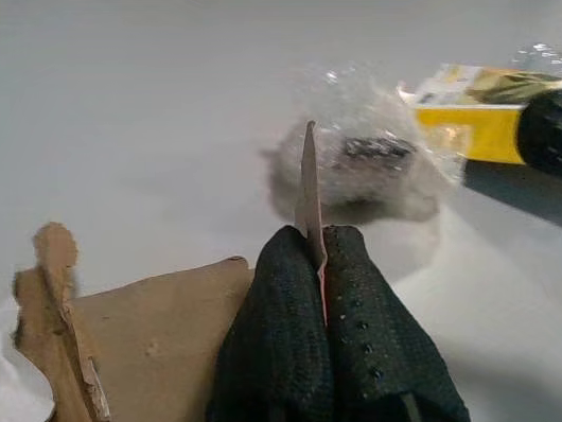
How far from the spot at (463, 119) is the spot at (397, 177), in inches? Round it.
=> 3 inches.
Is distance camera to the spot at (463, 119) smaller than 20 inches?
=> Yes.
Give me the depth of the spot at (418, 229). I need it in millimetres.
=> 244 millimetres.
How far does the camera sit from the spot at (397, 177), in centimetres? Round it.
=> 22 centimetres.
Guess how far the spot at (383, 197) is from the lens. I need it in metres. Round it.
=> 0.24 metres.
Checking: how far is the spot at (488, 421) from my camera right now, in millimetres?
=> 159 millimetres.
